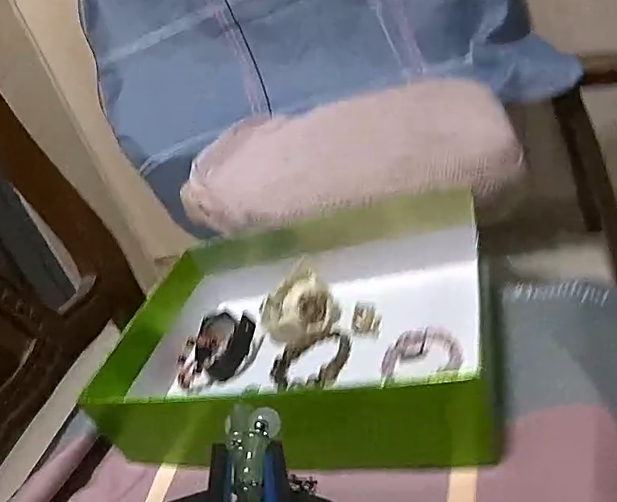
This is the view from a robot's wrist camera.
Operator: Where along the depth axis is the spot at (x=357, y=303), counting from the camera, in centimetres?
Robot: 41.5 cm
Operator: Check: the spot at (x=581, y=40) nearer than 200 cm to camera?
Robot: yep
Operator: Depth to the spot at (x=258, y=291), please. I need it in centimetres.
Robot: 47.5 cm
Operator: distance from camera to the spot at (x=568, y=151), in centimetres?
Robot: 96.9 cm
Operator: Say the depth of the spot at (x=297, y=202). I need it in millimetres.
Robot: 468 mm
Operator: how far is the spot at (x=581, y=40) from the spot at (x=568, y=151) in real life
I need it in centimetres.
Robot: 25.0 cm
